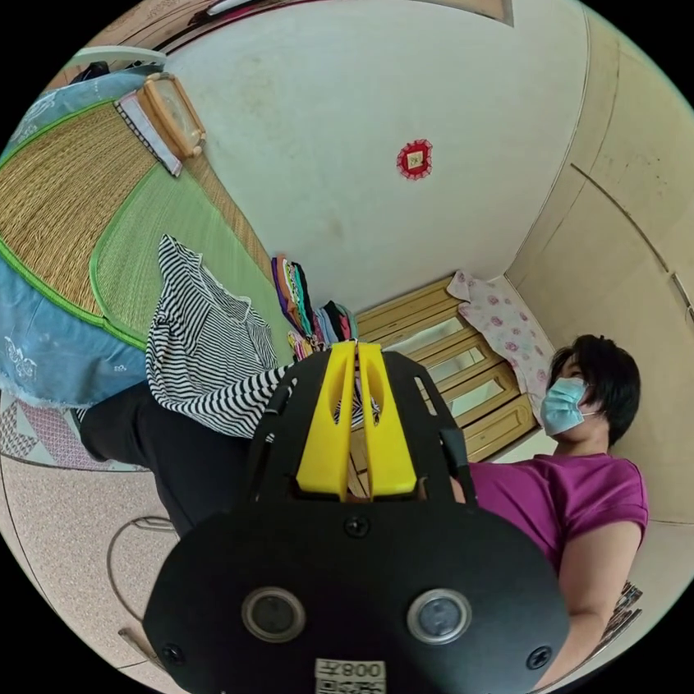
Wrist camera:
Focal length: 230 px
Operator: How far back is the spot at pixel [189, 265] relative to the spot at pixel [172, 366], as seen by the camera (feet)?
Robot: 0.7
Operator: How far back is the spot at pixel [535, 392] relative to the spot at pixel [424, 159], as seen by the camera (feet)?
Robot: 2.6
Operator: How far back is the spot at pixel [412, 152] relative to the spot at pixel [305, 144], as seen by the camera (feet)?
Robot: 0.7
